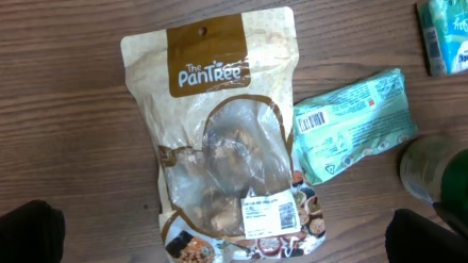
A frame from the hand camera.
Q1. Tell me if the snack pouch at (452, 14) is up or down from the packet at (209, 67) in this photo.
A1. up

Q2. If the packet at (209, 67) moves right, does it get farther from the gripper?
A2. Nope

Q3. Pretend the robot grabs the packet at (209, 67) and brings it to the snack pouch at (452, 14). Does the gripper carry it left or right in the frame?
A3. right

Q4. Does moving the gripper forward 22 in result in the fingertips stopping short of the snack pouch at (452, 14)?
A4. Nope

